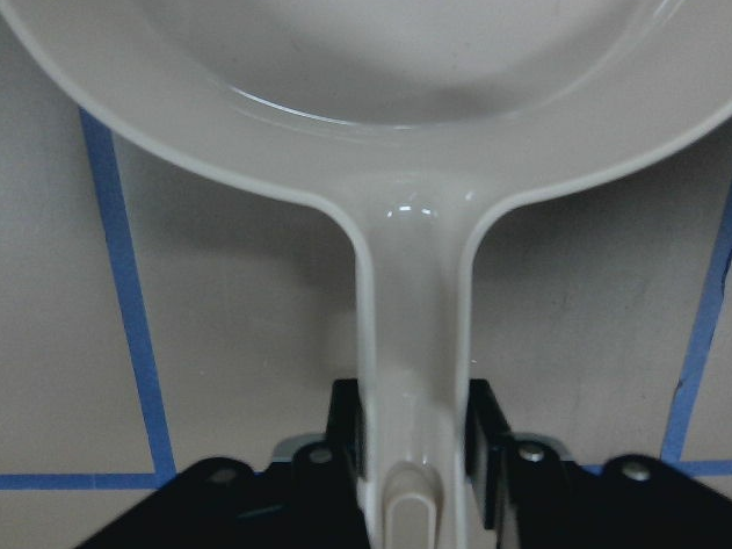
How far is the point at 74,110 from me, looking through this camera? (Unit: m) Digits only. 0.191
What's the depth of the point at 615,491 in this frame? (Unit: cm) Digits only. 10.0
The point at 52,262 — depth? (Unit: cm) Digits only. 21.3
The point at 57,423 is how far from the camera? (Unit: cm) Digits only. 24.3
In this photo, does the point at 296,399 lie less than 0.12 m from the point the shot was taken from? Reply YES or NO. NO
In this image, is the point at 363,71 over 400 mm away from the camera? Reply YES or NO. NO
